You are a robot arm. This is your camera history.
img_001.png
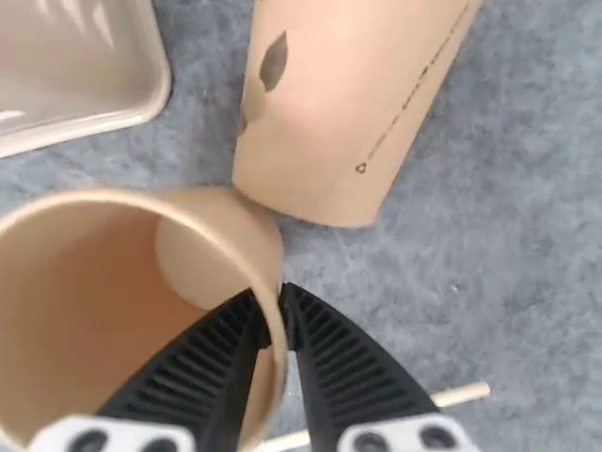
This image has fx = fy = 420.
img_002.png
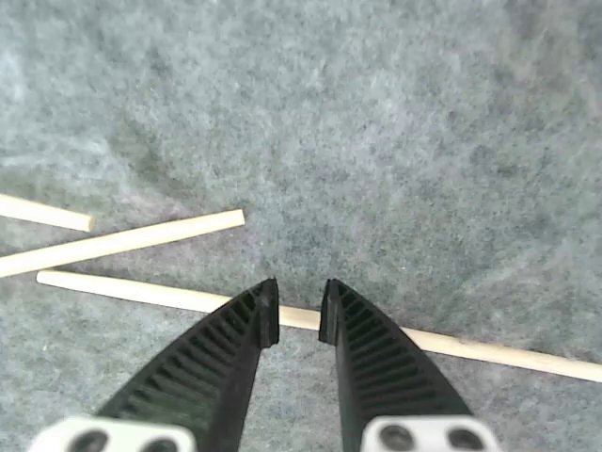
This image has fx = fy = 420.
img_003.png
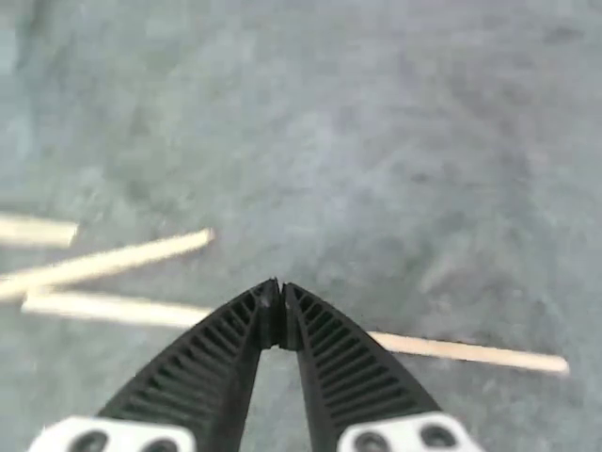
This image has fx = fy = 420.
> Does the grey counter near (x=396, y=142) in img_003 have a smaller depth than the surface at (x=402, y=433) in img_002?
Nope.
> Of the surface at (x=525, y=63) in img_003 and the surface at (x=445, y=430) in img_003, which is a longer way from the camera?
surface at (x=525, y=63) in img_003
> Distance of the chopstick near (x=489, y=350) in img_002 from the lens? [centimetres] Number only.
13.8
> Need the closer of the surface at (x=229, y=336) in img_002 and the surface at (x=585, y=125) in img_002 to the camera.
surface at (x=229, y=336) in img_002
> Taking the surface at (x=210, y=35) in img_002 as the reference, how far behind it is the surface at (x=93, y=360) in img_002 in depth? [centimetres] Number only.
2.3
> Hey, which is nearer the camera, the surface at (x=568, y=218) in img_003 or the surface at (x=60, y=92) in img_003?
surface at (x=60, y=92) in img_003
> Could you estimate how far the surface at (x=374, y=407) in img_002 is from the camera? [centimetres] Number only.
8.2
